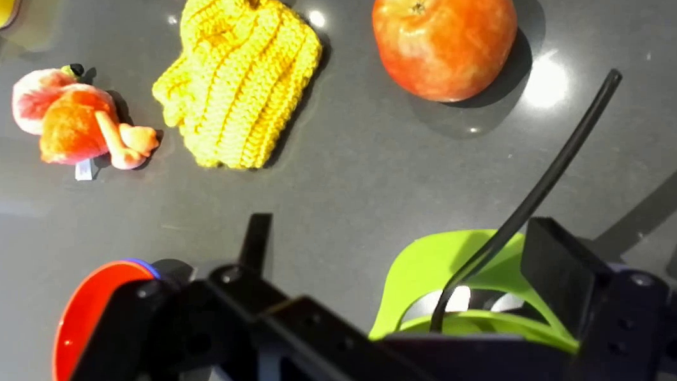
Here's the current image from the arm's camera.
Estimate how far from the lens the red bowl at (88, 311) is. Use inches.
about 17.4 in

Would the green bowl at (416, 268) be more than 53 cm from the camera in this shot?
nope

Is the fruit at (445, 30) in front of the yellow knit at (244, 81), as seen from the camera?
yep

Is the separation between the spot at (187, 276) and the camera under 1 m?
yep

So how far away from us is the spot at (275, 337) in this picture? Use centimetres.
about 8.9 cm

